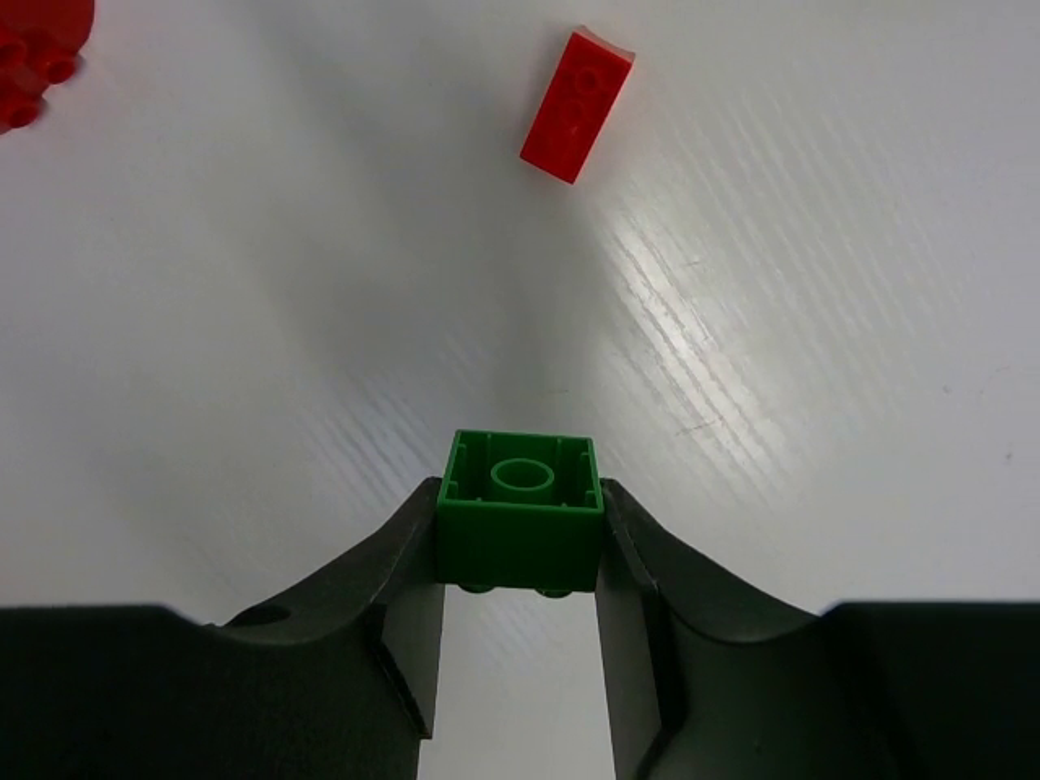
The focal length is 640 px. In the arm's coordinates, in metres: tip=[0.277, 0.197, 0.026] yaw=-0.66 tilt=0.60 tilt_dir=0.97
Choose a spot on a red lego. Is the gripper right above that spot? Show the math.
Red lego: at (593, 69)
Where the gripper would land: (519, 490)
Error right in the image ≈ 0.016 m
Error up in the image ≈ 0.095 m
Image right, in the arm's axes = (cos(yaw), sin(yaw)) = (cos(-0.66), sin(-0.66)) = (0.790, -0.613)
Image up, in the arm's axes = (-sin(yaw), cos(yaw)) = (0.613, 0.790)
Move = error right × image right + error up × image up = 0.016 × (0.790, -0.613) + 0.095 × (0.613, 0.790) = (0.071, 0.065) m
New position = tip + move = (0.277, 0.197) + (0.071, 0.065) = (0.348, 0.262) m
Distance to move = √(0.071² + 0.065²) = 0.096 m
Lined up (within 0.02 m)? 0.096 ≥ 0.02, so no
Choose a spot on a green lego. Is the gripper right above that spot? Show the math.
Green lego: at (522, 496)
Where the gripper would land: (519, 490)
Error right in the image ≈ 0.001 m
Error up in the image ≈ 0.008 m
Image right, in the arm's axes = (cos(yaw), sin(yaw)) = (cos(-0.66), sin(-0.66)) = (0.790, -0.613)
Image up, in the arm's axes = (-sin(yaw), cos(yaw)) = (0.613, 0.790)
Move = error right × image right + error up × image up = 0.001 × (0.790, -0.613) + 0.008 × (0.613, 0.790) = (0.006, 0.006) m
New position = tip + move = (0.277, 0.197) + (0.006, 0.006) = (0.283, 0.203) m
Distance to move = √(0.006² + 0.006²) = 0.008 m
Lined up (within 0.02 m)? 0.008 < 0.02, so yes
